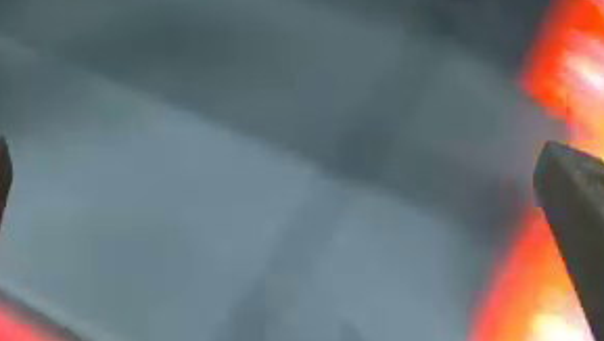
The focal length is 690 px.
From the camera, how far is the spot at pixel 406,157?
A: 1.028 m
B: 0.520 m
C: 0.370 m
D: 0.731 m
C

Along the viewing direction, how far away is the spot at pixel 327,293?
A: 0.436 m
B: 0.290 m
B

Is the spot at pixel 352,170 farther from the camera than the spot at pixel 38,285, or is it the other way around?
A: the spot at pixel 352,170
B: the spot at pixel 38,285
A

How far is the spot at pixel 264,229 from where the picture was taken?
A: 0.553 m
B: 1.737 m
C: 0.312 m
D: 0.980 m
C

